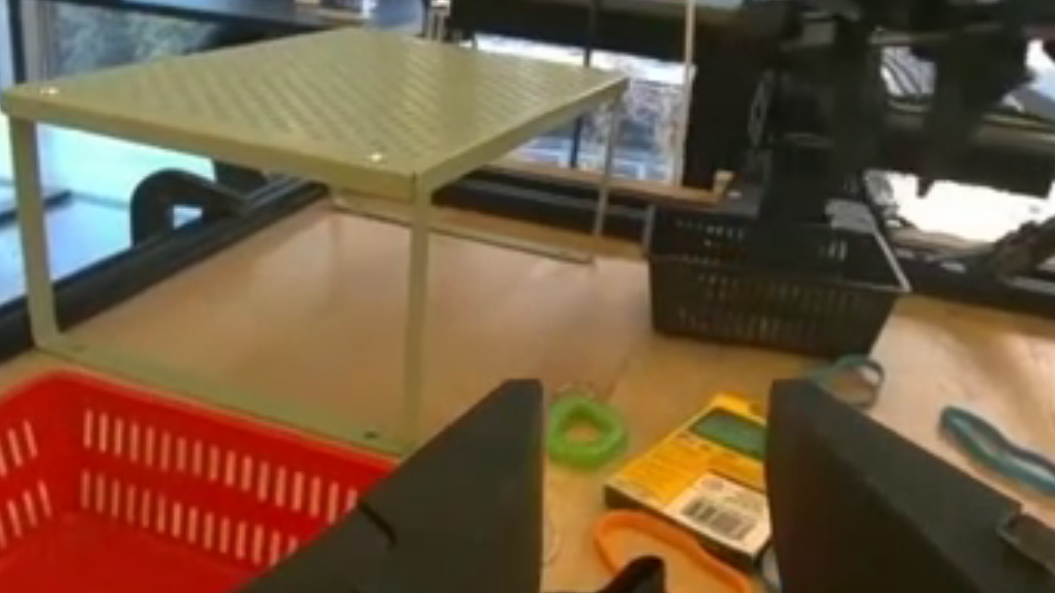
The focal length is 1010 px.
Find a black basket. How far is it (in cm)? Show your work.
Position in the image: (786, 287)
Endpoints: (649, 272), (896, 299)
Apparent size = sqrt((896 - 649)^2 + (299 - 272)^2) = 248 px
Actual size ≈ 14.0 cm
Depth = focal length * actual size / apparent size = 1010 * 14.0 / 248 = 57.0 cm
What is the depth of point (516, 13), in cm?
113.4
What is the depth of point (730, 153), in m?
1.08
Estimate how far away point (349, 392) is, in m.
0.51
